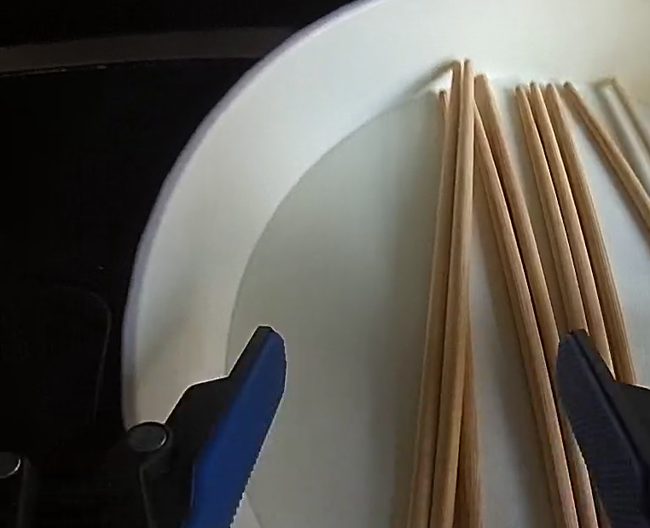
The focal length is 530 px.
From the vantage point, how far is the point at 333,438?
168 millimetres

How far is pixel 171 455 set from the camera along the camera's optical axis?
0.080m

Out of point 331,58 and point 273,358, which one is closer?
point 273,358

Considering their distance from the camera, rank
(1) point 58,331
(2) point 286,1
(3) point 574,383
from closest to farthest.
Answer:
(3) point 574,383 < (1) point 58,331 < (2) point 286,1

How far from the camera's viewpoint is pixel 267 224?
201 millimetres

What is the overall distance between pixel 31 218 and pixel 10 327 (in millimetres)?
59

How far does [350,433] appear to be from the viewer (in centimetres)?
16.8

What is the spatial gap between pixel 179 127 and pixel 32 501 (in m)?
0.219

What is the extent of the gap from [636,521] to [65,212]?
0.261 m

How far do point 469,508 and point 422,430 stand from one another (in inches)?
1.20

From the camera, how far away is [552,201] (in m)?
0.188

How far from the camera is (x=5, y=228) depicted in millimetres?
242

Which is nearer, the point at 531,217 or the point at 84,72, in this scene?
the point at 531,217

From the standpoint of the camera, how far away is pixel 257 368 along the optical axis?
104 mm

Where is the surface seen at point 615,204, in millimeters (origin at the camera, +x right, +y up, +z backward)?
(118, 23, -190)

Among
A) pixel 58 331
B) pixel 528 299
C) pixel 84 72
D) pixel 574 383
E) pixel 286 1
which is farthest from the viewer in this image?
pixel 84 72

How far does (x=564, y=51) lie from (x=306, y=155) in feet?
0.405

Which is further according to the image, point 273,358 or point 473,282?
point 473,282

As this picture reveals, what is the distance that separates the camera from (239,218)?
182 mm

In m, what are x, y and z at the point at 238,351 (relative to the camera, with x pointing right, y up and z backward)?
(-0.031, -0.031, -0.183)

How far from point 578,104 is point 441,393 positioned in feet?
0.472

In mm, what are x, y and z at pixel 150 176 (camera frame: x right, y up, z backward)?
(-87, 41, -247)

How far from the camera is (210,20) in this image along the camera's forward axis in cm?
26.6
